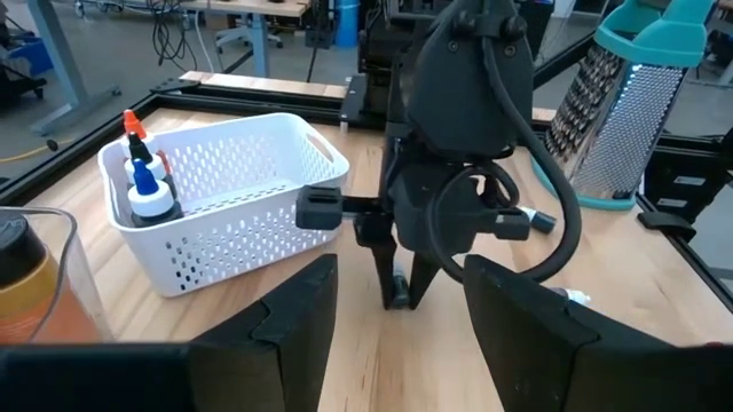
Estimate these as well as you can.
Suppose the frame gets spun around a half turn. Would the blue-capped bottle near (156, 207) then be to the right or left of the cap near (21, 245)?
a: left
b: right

a

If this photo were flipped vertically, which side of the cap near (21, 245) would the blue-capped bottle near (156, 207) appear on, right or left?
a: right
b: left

a

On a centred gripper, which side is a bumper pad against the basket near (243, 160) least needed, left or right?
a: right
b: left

a

